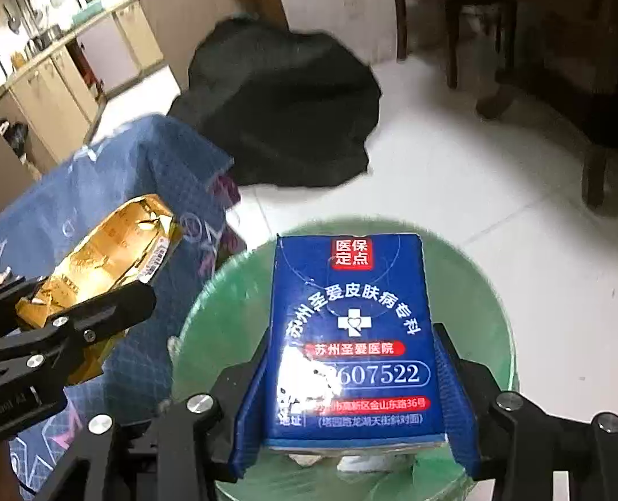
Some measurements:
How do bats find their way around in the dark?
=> Many bats use echolocation, making high-pitched calls and listening for the echoes.
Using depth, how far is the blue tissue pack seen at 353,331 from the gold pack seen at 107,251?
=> 0.122m
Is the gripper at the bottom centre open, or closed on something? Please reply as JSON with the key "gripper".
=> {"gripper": "closed on something"}
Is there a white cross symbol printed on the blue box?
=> Yes, there is a white cross on the front of the blue box.
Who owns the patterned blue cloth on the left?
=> Can't tell from the photo.
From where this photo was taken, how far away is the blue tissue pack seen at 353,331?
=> 0.095m
